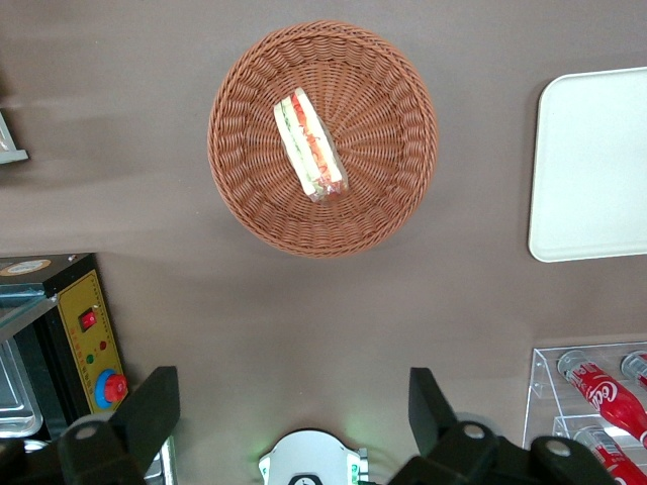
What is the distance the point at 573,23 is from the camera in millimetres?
502

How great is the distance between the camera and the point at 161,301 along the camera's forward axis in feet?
2.071

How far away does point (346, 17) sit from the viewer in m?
0.500

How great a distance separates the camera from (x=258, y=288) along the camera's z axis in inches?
24.52

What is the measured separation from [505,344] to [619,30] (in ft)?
1.549

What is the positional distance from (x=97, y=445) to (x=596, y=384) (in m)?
0.684

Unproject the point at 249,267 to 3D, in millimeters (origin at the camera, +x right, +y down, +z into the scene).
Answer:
(-120, 30, 611)

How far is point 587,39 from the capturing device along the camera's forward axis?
508mm

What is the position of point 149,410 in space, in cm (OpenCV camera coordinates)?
(-5.6, 5.1, 12.3)

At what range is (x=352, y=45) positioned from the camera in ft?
1.537

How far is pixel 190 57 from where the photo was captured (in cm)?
51.4

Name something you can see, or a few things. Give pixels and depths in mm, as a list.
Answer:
- yellow control panel (90, 333): 577 mm

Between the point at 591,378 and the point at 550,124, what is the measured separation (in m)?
0.385

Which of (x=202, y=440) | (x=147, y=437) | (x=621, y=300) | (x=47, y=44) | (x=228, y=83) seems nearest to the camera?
(x=147, y=437)

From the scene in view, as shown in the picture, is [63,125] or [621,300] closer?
[63,125]

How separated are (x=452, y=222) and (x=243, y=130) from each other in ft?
1.082

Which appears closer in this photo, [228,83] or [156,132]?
[228,83]

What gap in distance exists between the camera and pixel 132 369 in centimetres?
67.3
